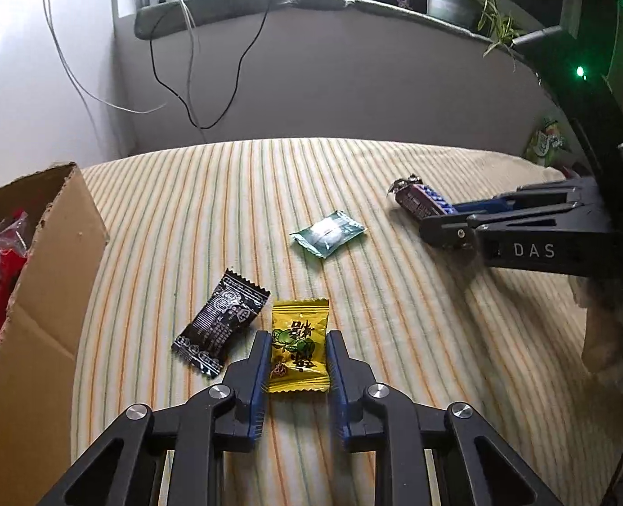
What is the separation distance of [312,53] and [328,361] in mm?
574

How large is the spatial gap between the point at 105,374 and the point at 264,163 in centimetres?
19.7

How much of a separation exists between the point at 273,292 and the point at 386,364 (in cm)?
7.0

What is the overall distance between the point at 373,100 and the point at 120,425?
674 mm

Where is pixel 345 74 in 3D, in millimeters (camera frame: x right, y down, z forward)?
(76, -383, 503)

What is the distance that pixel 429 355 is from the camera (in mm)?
129

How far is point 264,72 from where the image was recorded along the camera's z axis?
0.472m

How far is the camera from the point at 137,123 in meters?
0.478

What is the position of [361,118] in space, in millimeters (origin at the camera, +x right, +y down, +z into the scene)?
(119, -316, 590)

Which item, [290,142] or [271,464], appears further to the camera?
[290,142]

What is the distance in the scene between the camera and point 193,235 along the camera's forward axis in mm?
168

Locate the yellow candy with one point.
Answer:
(299, 347)

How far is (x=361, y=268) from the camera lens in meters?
0.162

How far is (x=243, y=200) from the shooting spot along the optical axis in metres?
0.193

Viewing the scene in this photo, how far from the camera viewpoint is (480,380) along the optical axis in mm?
119

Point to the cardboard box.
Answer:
(29, 310)

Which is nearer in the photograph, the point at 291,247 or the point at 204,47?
the point at 291,247

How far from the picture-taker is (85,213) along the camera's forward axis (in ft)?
0.417

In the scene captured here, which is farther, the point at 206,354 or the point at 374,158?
the point at 374,158
